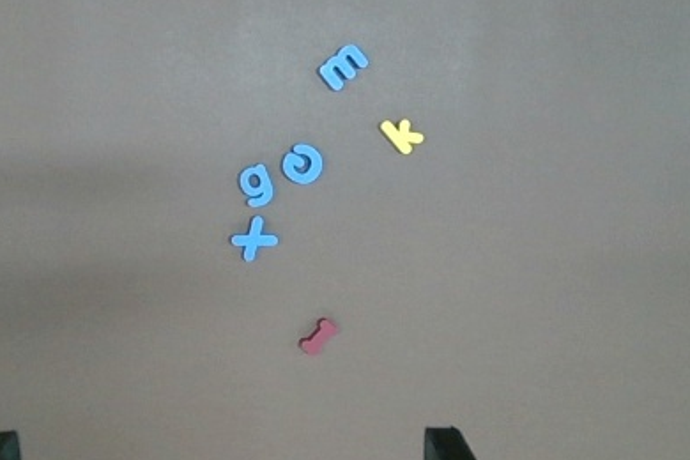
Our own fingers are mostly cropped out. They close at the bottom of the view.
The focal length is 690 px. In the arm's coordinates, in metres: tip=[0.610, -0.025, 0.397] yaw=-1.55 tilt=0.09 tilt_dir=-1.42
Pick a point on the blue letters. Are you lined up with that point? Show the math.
Blue letters: pixel (255, 183)
Spot straight below the gripper: (206, 213)
Gap right in the image ~ 0.040 m
Gap up in the image ~ 0.024 m
Image right, in the arm's axes = (cos(yaw), sin(yaw)) = (cos(-1.55), sin(-1.55)) = (0.021, -1.000)
Image up, in the arm's axes = (-sin(yaw), cos(yaw)) = (1.000, 0.021)
Move = gap right * image right + gap up * image up = 0.040 * (0.021, -1.000) + 0.024 * (1.000, 0.021) = (0.025, -0.039) m
Goal = tip + move = (0.610, -0.025) + (0.025, -0.039) = (0.635, -0.064) m
Distance to move = sqrt(0.025**2 + (-0.039)**2) = 0.046 m
Lined up (within 0.02 m)? 0.046 >= 0.02, so no
